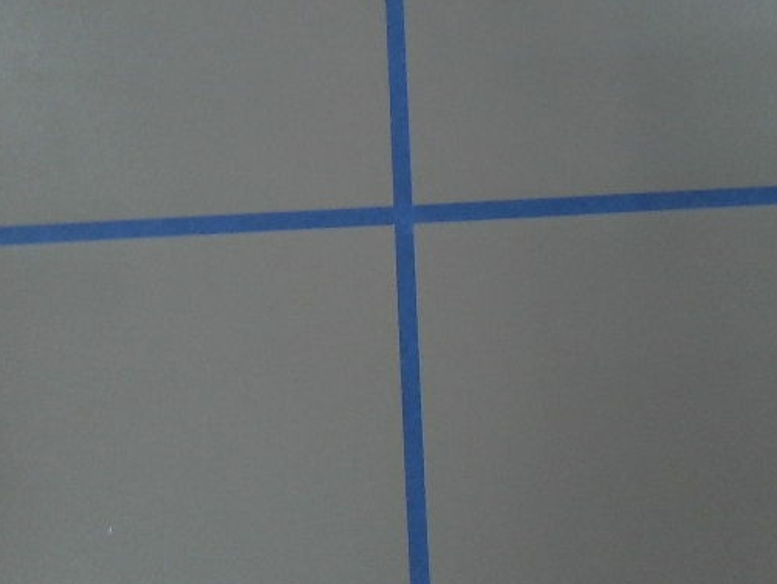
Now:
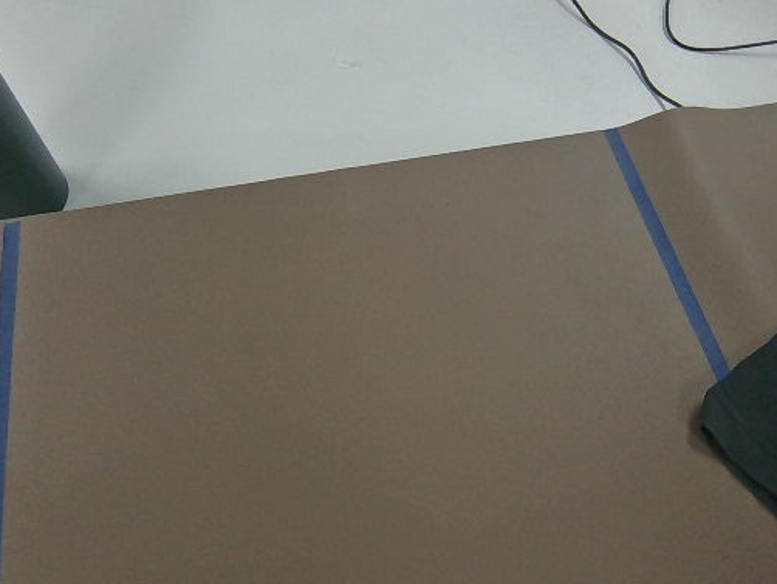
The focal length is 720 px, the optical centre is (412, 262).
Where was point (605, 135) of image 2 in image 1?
out of view
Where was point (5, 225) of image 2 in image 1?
out of view
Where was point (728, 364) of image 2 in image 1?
out of view
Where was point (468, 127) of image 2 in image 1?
out of view
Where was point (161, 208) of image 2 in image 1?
out of view
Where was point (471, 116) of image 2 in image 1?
out of view
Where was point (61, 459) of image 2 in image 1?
out of view
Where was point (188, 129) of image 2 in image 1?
out of view
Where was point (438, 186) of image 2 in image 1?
out of view
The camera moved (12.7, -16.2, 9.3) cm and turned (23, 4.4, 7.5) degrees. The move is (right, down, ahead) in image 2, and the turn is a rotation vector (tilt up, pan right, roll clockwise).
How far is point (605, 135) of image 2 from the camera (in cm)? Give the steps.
In image 1: out of view, so can't triangulate
Estimated depth ~ 50.3 cm
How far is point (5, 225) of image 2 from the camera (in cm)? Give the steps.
In image 1: out of view, so can't triangulate
Estimated depth ~ 45.2 cm
